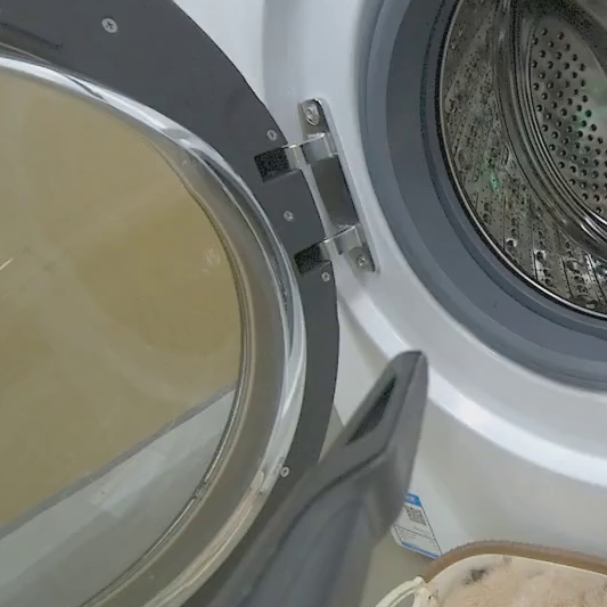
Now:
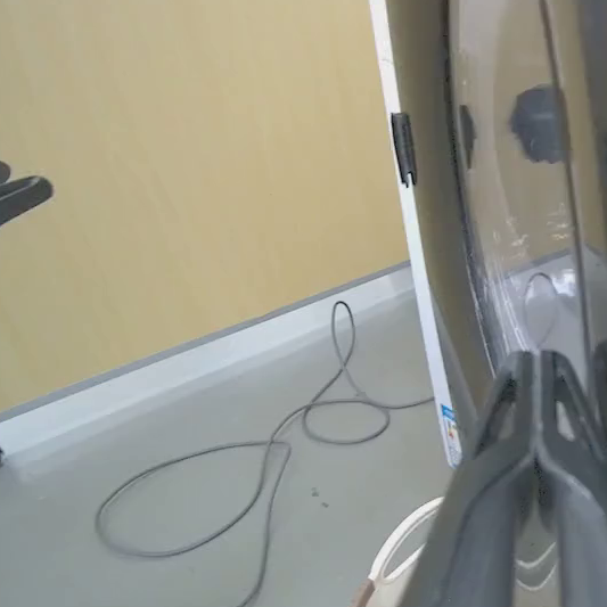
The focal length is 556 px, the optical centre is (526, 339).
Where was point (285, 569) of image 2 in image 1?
out of view
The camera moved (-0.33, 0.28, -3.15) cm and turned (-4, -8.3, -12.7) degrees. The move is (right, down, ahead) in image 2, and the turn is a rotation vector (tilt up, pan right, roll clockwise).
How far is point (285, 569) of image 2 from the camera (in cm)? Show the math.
Match in image 1: out of view, so can't triangulate
Estimated depth ≈ 67.9 cm
